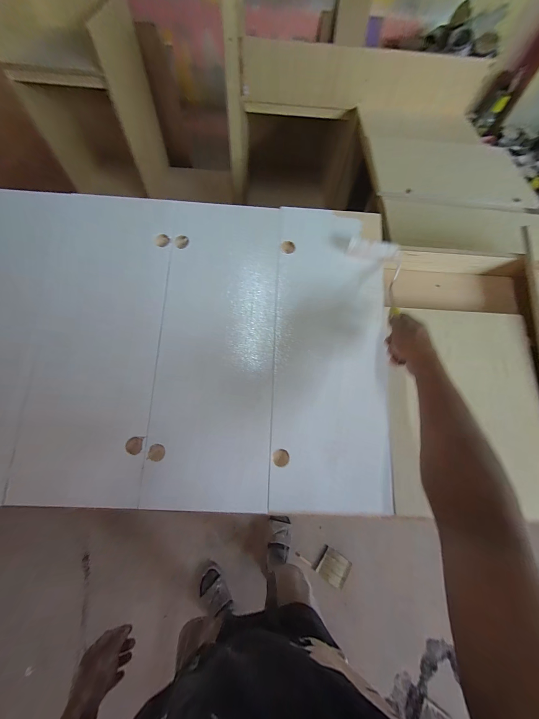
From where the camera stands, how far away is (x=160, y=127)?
188.2 cm

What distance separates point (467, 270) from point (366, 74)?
1.399 meters

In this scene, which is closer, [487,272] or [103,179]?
[487,272]

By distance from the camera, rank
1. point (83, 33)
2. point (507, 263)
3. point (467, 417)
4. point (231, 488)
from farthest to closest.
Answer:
1. point (83, 33)
2. point (507, 263)
3. point (231, 488)
4. point (467, 417)

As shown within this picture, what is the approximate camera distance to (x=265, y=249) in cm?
59.3

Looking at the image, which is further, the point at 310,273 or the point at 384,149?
the point at 384,149

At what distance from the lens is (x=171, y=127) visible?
75.95 inches

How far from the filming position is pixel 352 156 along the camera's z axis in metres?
1.598

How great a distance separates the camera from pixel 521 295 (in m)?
0.653

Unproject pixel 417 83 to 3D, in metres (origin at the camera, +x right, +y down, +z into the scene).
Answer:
(0.746, -1.390, 1.284)

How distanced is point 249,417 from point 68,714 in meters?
0.509

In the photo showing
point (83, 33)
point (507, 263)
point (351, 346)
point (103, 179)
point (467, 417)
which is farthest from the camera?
point (103, 179)

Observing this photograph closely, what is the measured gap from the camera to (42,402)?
53.7cm

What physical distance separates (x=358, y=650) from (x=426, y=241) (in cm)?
199.5

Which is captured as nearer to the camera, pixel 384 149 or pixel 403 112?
pixel 403 112

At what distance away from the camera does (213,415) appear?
0.529m

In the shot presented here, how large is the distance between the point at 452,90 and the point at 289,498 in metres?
1.954

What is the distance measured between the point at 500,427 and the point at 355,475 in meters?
0.362

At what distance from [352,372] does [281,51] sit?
1724 mm

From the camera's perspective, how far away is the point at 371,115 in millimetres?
1458

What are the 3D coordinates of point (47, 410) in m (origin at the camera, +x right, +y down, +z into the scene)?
(-0.473, 0.109, 0.541)

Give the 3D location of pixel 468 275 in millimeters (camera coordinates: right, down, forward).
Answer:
(546, -229, 698)

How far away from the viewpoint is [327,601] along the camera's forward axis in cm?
112.1
